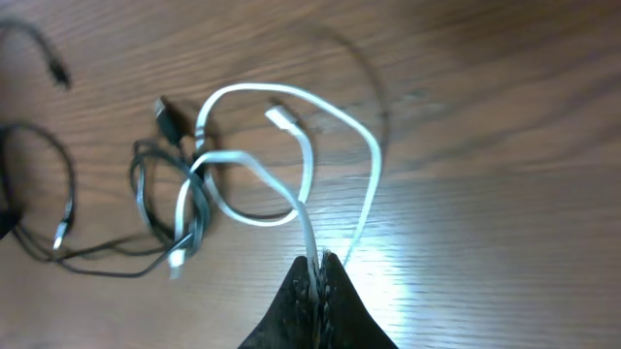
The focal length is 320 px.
Please tell me the depth of the spot at 533,227 as seen from the camera.
1. 0.088 metres
2. 0.181 metres
2

How much more distant than the spot at 421,263 is the spot at 228,282?
1. 0.037 metres
2. 0.066 metres
2

Distance from the spot at 192,137 to the spot at 530,156?
1. 0.361 metres
2. 0.233 metres
3. 0.150 metres
2

